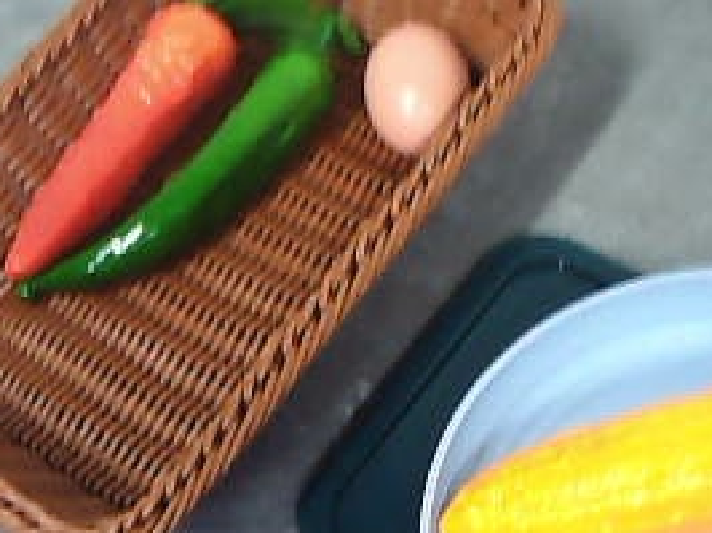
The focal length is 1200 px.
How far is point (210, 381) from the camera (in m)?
0.475
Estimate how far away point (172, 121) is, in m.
0.513
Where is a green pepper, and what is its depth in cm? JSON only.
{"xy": [207, 183], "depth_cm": 48.8}
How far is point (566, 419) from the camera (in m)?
0.428
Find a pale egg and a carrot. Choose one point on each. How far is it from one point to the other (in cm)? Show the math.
Pale egg: at (413, 84), depth ≈ 47.2 cm
Carrot: at (127, 135), depth ≈ 50.8 cm
Offset across the image ≈ 11.8 cm
Depth offset = 50.8 - 47.2 = 3.6 cm
Distance = √(offset across the image² + depth offset²) = √(11.8² + 3.6²) = 12.3 cm
